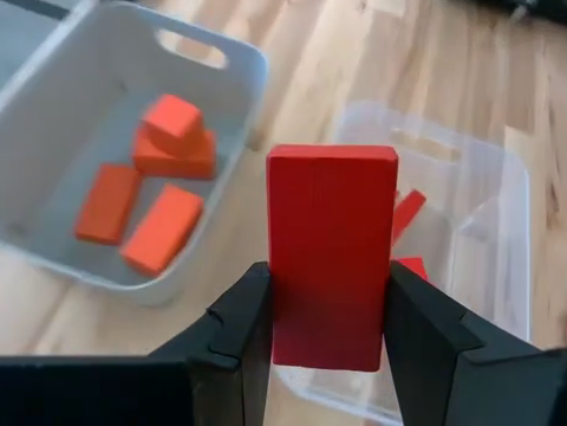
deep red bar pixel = (333, 250)
